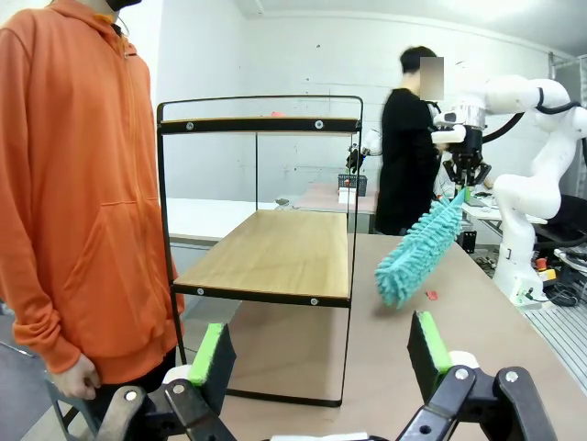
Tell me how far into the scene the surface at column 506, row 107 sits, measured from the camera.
65.4 cm.
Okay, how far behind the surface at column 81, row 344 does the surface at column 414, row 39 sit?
270.9 cm.
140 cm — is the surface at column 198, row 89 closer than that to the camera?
No.
